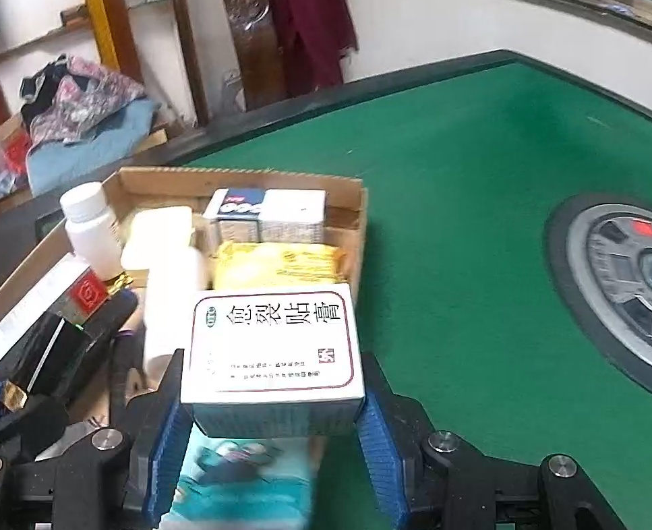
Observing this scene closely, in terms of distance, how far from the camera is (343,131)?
427 millimetres

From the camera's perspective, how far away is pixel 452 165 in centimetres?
37.0

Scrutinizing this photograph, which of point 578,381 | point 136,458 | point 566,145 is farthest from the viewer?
point 566,145

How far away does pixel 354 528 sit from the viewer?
154 millimetres

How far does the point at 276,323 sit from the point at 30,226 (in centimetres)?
34.6

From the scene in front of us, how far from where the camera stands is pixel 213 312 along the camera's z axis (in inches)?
4.04

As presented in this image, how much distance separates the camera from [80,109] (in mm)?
1265

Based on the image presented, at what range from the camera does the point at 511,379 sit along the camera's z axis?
0.676 ft

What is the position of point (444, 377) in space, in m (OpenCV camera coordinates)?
(0.064, 0.060, 0.211)

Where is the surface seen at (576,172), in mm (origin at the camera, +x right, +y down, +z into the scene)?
(258, -90, 361)

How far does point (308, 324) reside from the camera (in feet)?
0.33

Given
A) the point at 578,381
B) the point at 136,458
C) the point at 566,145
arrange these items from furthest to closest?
the point at 566,145 → the point at 578,381 → the point at 136,458

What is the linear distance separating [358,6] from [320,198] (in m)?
1.87

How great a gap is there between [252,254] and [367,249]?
8.9cm

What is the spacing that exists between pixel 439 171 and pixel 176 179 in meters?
0.23

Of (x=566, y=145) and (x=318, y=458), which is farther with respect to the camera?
(x=566, y=145)

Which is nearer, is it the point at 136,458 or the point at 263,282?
the point at 136,458

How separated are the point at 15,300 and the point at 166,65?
1.95m

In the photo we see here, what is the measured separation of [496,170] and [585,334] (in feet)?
0.62

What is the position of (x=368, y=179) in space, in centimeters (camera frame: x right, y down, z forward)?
(3.8, -7.4, 35.6)

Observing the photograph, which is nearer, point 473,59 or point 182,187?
point 182,187

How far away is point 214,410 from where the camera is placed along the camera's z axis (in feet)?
0.30

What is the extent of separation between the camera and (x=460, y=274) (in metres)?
0.27
